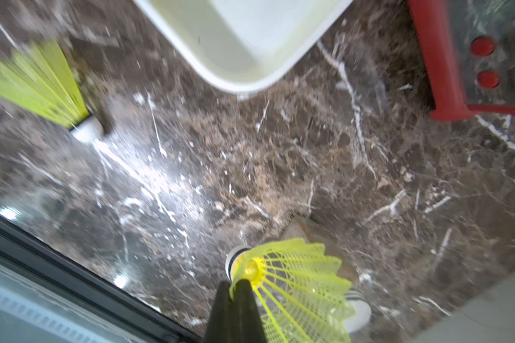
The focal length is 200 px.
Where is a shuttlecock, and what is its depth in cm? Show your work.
Pixel: (31, 78)
Edges: (36, 114), (65, 59)
Size in the image = √((65 − 36)² + (114 − 59)²) = 62 px
True size ≈ 5.2 cm
Distance = focal length × true size / size in the image = 200 × 5.2 / 62 = 16.8 cm
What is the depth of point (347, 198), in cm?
27.2
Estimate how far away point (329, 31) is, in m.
0.204
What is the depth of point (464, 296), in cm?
36.1
